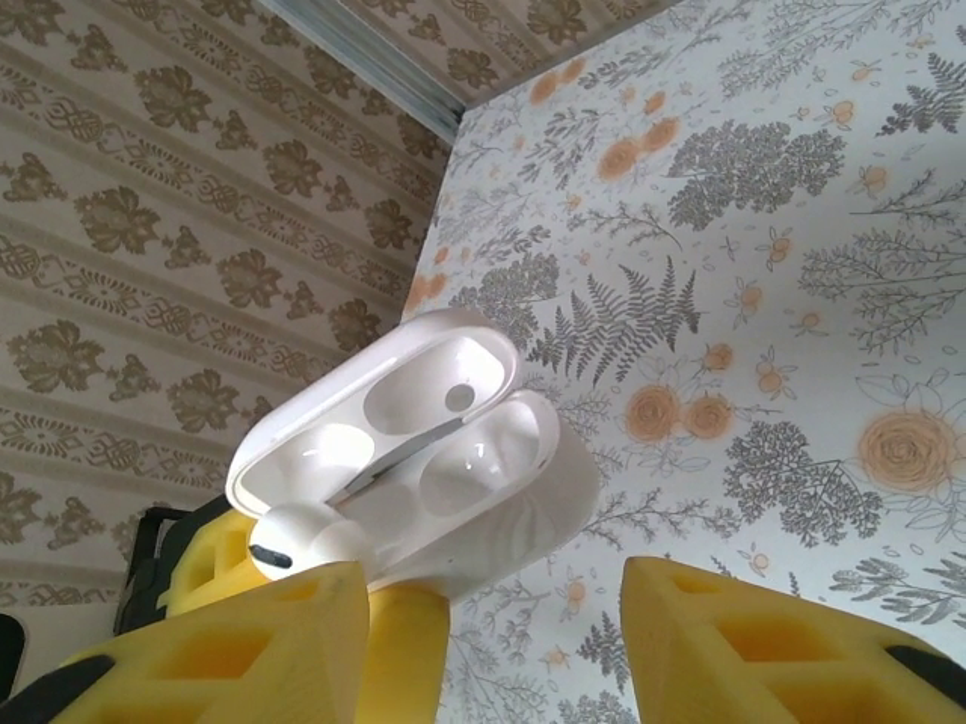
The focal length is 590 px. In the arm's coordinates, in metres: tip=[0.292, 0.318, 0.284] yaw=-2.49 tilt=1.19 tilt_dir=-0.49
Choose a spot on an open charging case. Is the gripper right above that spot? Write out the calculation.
Open charging case: pixel (470, 486)
Where the gripper would land: (943, 670)
Offset right in the image: about -0.007 m
Offset up in the image: about 0.019 m
Image right, in the arm's axes = (cos(yaw), sin(yaw)) = (cos(-2.49), sin(-2.49)) = (-0.795, -0.606)
Image up, in the arm's axes = (-sin(yaw), cos(yaw)) = (0.606, -0.795)
Move = offset right * image right + offset up * image up = -0.007 * (-0.795, -0.606) + 0.019 * (0.606, -0.795) = (0.017, -0.011) m
Target = tip + move = (0.292, 0.318) + (0.017, -0.011) = (0.309, 0.307) m
Length of the move = sqrt(0.017^2 + (-0.011)^2) = 0.02025 m
Lined up (within 0.02 m)? 0.02025 >= 0.02, so no
